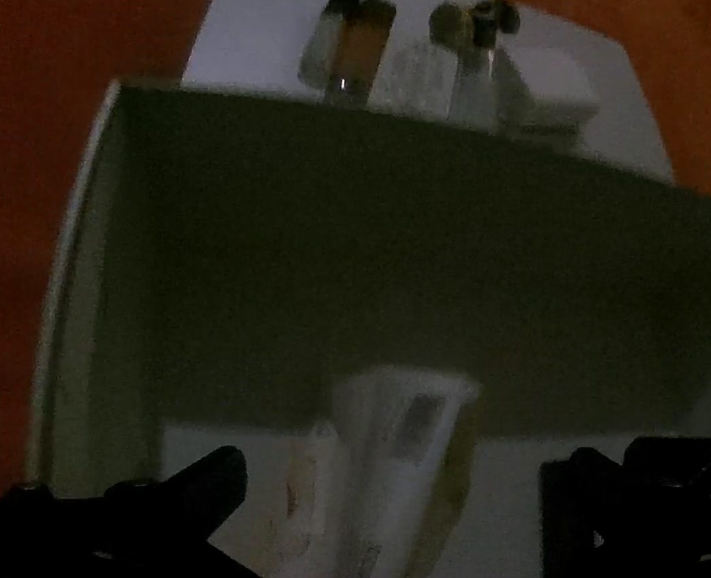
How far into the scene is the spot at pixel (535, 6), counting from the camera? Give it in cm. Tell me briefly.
Along the camera's viewing axis, the spot at pixel (535, 6) is 45.4cm out.
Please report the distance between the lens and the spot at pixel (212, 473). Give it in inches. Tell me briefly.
The camera is separated from the spot at pixel (212, 473) by 4.3in.
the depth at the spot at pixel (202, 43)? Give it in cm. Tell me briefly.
The spot at pixel (202, 43) has a depth from the camera of 32.7cm.
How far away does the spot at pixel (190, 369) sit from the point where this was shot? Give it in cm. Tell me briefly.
The z-distance from the camera to the spot at pixel (190, 369) is 25.0cm.
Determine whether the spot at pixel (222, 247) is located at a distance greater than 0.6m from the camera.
Nope
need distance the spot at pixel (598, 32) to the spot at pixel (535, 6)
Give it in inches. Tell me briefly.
As the crow flies, the spot at pixel (598, 32) to the spot at pixel (535, 6) is 3.3in.
